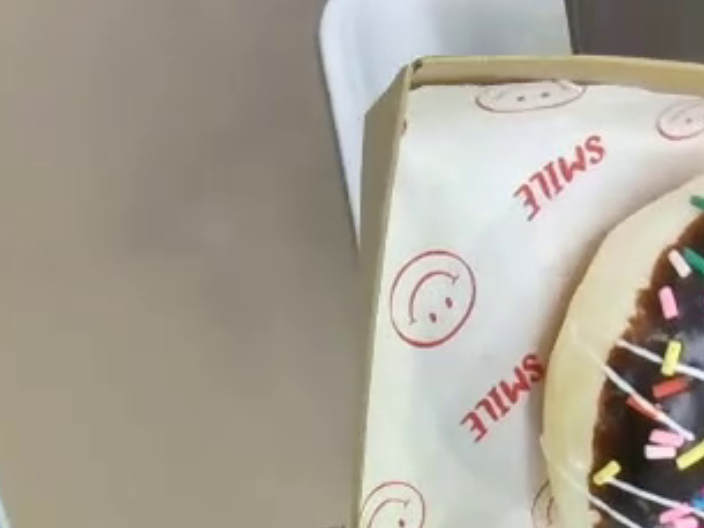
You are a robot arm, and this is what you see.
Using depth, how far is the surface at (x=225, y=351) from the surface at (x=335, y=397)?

roughly 7.5cm

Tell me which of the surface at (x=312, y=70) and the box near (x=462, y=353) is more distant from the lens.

The surface at (x=312, y=70) is further away.

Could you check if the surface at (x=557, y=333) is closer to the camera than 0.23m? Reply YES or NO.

YES

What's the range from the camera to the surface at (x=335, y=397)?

Its depth is about 51.4cm.

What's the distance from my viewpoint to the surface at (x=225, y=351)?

The depth is 49.9cm.

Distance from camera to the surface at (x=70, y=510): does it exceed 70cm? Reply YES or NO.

NO

